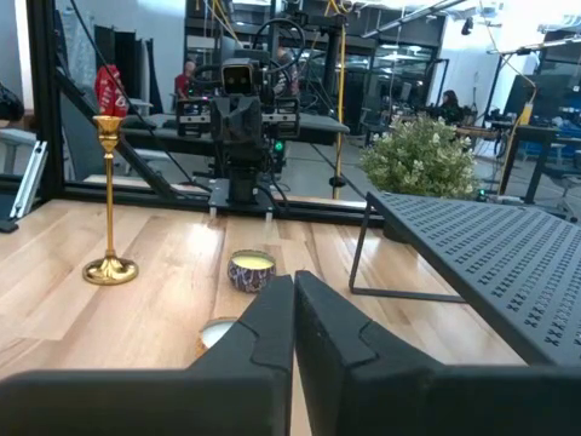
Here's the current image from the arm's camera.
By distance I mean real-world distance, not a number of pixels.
range pixel (441,24) to pixel (386,102) = 1.08 m
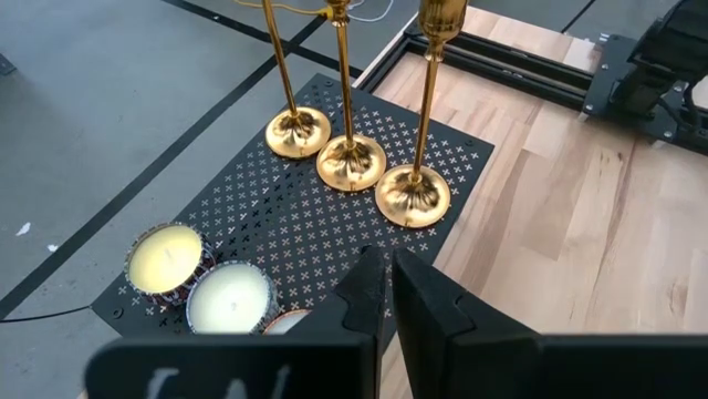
range pixel (343,142) to pixel (268,100) = 1.54 m
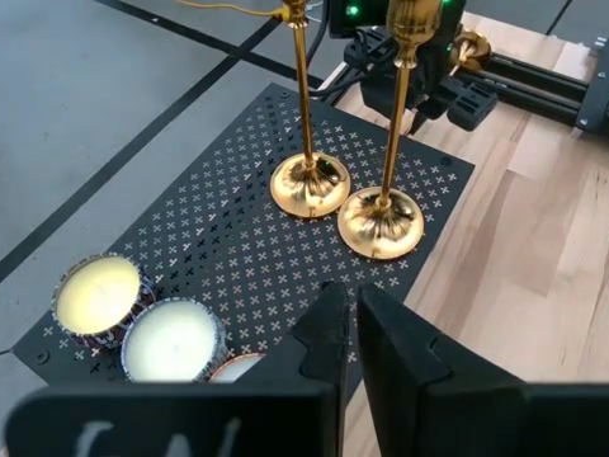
range pixel (341,130) to pixel (261,23) = 2.00 m
